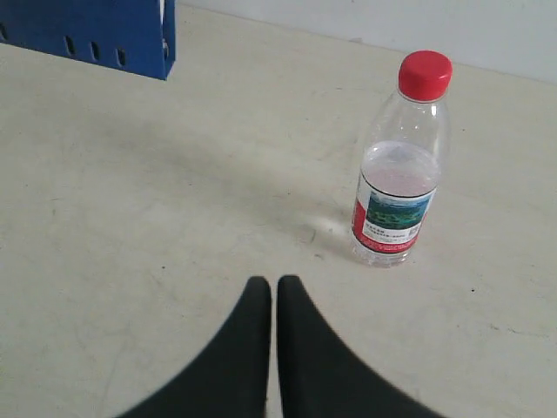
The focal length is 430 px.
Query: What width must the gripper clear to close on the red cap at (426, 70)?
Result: 0.031 metres
